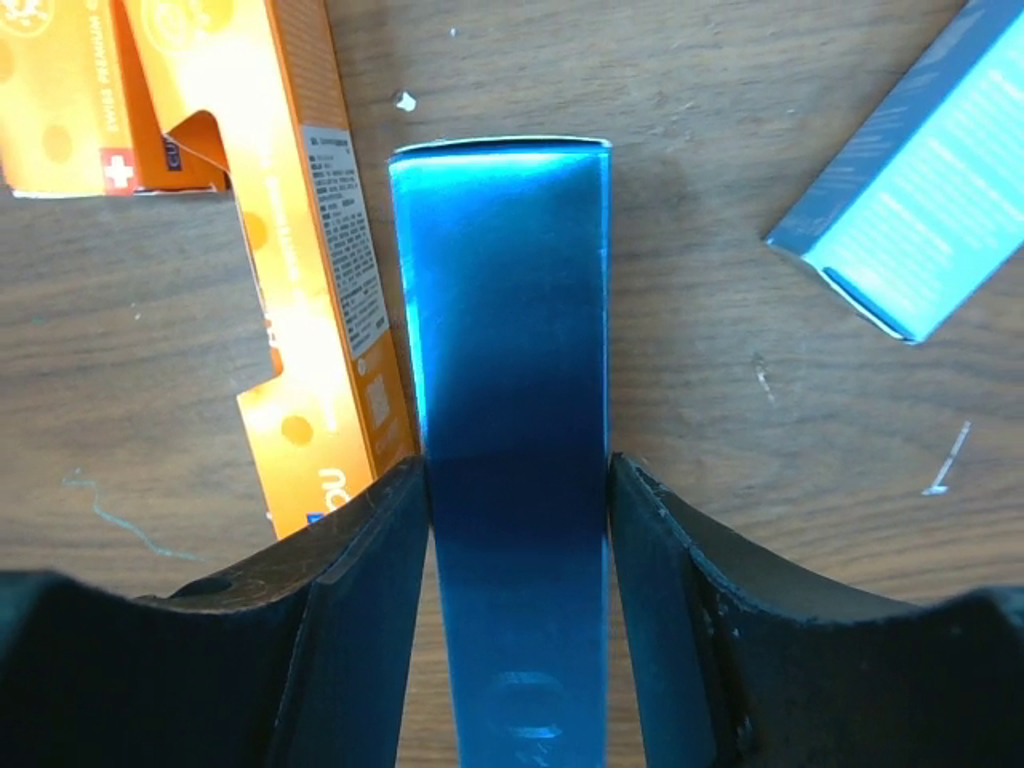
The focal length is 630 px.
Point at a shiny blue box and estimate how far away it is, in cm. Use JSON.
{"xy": [503, 220], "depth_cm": 11.9}
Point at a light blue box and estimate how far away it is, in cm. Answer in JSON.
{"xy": [912, 216], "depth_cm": 12.5}
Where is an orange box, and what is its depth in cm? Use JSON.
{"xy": [240, 71], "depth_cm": 13.0}
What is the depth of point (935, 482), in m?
0.182
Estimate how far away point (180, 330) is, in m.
0.195
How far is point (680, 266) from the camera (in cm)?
17.0
